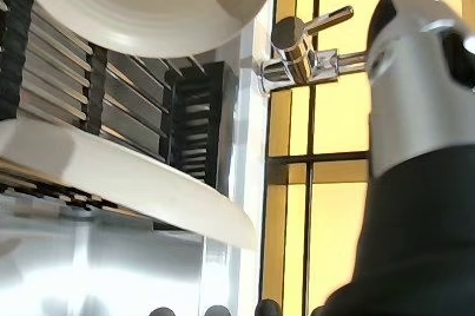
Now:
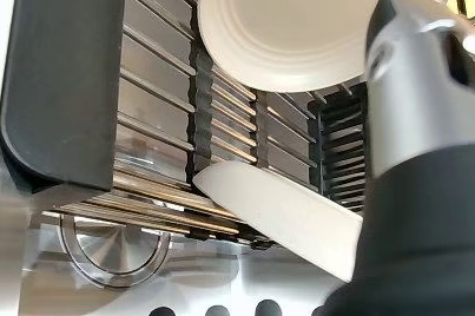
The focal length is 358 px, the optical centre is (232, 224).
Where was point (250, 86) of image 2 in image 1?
[86, 39]
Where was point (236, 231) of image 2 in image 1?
[34, 186]
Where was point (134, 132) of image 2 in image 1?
out of view
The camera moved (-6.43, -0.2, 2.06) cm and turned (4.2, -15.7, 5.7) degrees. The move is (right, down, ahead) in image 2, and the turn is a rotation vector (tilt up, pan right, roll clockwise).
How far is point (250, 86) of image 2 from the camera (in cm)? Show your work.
In image 1: (86, 39)
Lens distortion: small
Corrected for the turn = (86, 39) rotated by (-4.2, 15.7, -5.7) degrees = (180, 92)
Shift in x = 180 - 250 = -70 px
Pixels from centre = 180 - 232 = -52 px
Depth = (focal length · move right - pixels from centre · move ahead) / shift = (358 · (-6.43) - (-52) · 2.06) / (-70) = (-2301.94 - (-107.12)) / (-70) = -2194.82 / (-70) = 31.4 cm
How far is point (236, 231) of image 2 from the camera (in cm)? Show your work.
In image 1: (34, 186)
Lens distortion: small
Corrected for the turn = (34, 186) rotated by (-4.2, 15.7, -5.7) degrees = (147, 228)
Shift in x = 147 - 236 = -89 px
Pixels from centre = 147 - 232 = -85 px
Depth = (focal length · move right - pixels from centre · move ahead) / shift = (358 · (-6.43) - (-85) · 2.06) / (-89) = (-2301.94 - (-175.1)) / (-89) = -2126.84 / (-89) = 23.9 cm
